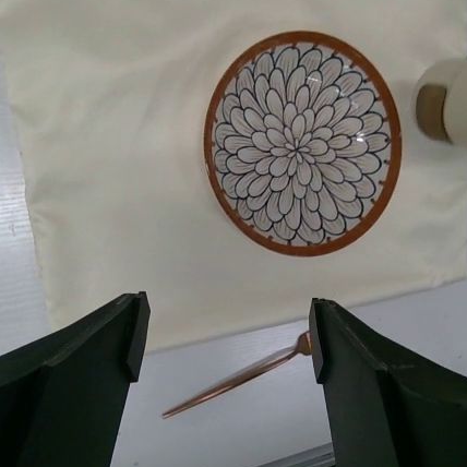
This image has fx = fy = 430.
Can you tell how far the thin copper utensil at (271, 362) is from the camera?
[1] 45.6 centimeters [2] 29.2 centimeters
1

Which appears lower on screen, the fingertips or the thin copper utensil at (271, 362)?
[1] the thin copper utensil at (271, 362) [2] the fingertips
1

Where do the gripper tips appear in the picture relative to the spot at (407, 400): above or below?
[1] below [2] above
2

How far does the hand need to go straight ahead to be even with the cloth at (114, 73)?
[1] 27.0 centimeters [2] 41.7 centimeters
1

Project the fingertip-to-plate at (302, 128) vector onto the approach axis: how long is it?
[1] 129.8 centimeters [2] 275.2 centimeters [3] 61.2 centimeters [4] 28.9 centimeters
4

